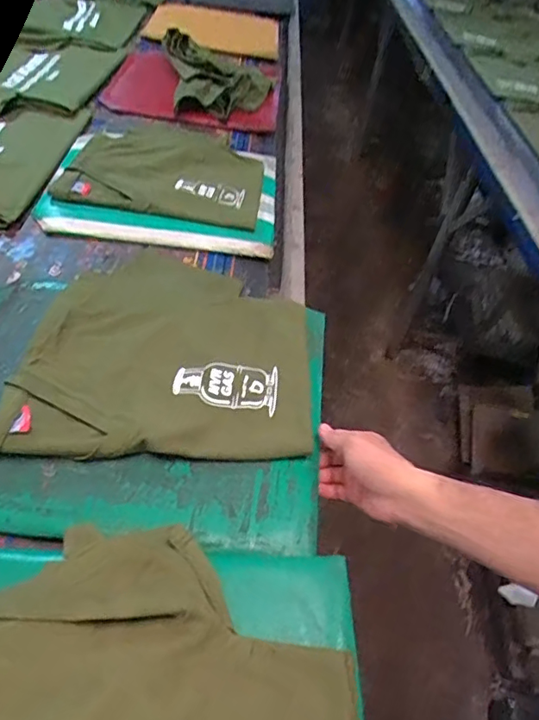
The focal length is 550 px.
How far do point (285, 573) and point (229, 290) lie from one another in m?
0.442

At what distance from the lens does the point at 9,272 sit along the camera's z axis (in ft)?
2.720

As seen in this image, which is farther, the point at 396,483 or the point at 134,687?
the point at 396,483

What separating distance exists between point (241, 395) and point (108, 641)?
29.8cm

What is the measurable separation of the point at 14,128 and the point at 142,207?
440 millimetres

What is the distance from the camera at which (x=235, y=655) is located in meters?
0.436

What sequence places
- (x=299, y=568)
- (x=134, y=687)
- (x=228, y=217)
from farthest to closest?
(x=228, y=217) > (x=299, y=568) > (x=134, y=687)

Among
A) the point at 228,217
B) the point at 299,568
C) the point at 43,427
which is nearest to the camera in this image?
the point at 299,568

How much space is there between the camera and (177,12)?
2176mm

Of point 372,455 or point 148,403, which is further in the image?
point 148,403

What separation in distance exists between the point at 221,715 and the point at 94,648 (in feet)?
0.362

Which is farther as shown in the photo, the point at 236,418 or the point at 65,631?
the point at 236,418

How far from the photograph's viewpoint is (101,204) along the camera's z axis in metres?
0.947

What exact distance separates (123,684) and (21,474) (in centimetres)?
24.8

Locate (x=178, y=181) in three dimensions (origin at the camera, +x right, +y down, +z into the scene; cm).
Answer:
(-16.7, -32.8, 101.3)

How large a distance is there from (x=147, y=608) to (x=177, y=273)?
0.516 metres

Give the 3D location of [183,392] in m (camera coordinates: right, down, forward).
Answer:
(-0.102, 0.039, 0.652)

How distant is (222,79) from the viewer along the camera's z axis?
4.470 ft

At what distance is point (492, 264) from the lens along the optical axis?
231.1cm

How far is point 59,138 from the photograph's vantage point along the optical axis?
1160 millimetres

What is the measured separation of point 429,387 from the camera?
1933 millimetres

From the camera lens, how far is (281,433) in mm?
616

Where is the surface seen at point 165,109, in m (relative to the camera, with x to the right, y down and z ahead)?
(-0.241, -0.580, 1.273)
